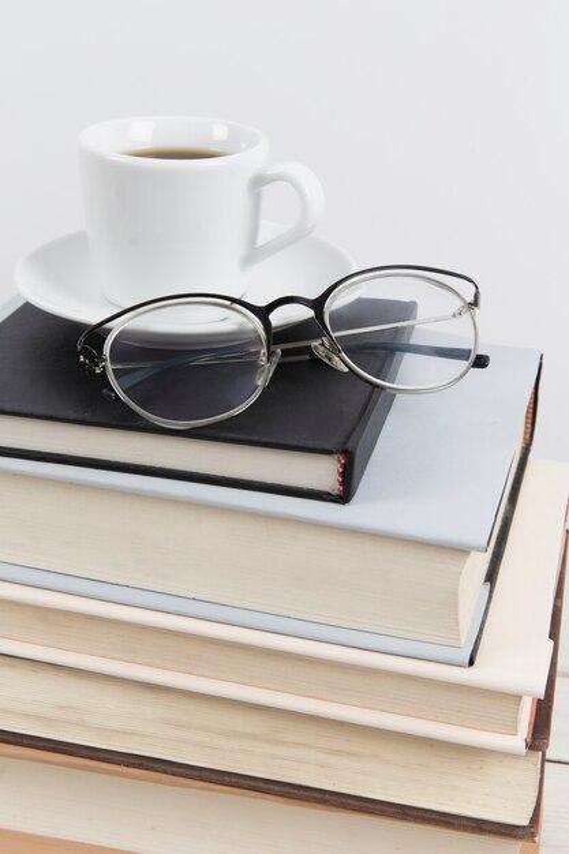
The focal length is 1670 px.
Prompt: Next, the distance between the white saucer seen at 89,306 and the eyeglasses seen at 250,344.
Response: 64 millimetres

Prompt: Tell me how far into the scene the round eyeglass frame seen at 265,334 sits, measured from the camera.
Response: 587 millimetres

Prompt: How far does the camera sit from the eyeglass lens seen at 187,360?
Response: 602 millimetres

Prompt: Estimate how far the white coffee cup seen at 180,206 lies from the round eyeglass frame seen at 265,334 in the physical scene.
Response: 54 millimetres

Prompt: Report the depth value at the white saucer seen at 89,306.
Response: 613 millimetres

